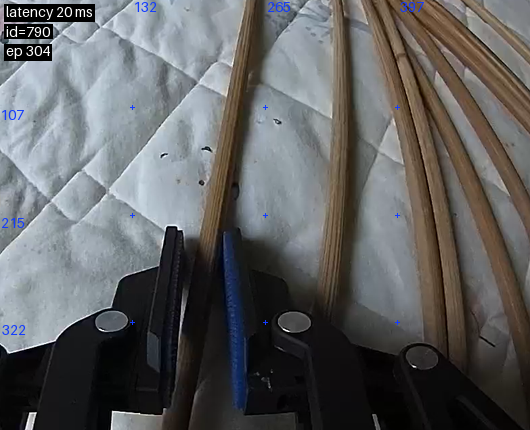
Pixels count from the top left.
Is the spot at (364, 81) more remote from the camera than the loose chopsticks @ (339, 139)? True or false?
True
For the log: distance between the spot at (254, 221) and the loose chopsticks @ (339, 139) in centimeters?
It's about 4.6 cm.
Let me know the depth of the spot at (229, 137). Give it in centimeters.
About 14.6 cm from the camera.
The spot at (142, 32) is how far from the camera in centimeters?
Depth: 17.3 cm.
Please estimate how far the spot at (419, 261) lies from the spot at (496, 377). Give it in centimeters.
Approximately 5.2 cm.
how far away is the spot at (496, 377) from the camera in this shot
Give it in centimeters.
It's roughly 12.1 cm from the lens.
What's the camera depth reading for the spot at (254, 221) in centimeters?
Approximately 13.7 cm.
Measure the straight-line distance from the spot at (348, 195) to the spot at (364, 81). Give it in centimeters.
Close to 6.1 cm.
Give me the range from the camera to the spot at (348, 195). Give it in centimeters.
The camera is 14.8 cm from the spot at (348, 195).
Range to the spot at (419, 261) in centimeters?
The camera is 13.7 cm from the spot at (419, 261).
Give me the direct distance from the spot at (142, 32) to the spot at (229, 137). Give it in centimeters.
They're about 7.5 cm apart.
